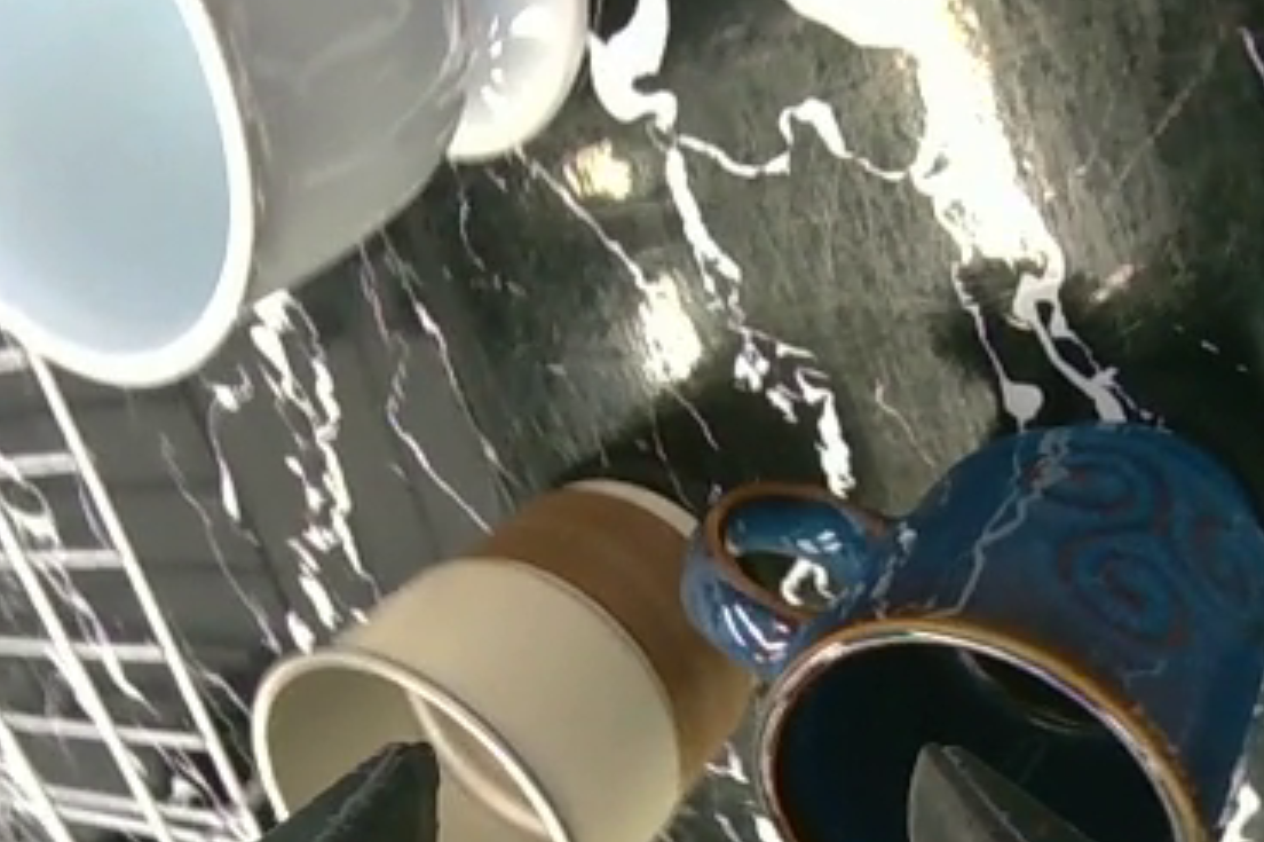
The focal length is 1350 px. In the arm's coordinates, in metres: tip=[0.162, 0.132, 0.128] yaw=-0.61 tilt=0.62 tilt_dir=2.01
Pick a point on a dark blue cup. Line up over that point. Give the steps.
Dark blue cup: at (1087, 606)
Going straight down, the gripper lands at: (879, 563)
Offset right in the picture: about 0.029 m
Offset up in the picture: about 0.003 m
Picture right, in the arm's axes = (cos(yaw), sin(yaw)) = (cos(-0.61), sin(-0.61)) = (0.820, -0.573)
Picture up, in the arm's axes = (-sin(yaw), cos(yaw)) = (0.573, 0.820)
Move = offset right * picture right + offset up * picture up = 0.029 * (0.820, -0.573) + 0.003 * (0.573, 0.820) = (0.025, -0.014) m
Target = tip + move = (0.162, 0.132) + (0.025, -0.014) = (0.187, 0.118) m
Distance to move = sqrt(0.025^2 + (-0.014)^2) = 0.029 m
Lined up before moving (within 0.02 m)? 0.029 >= 0.02, so no
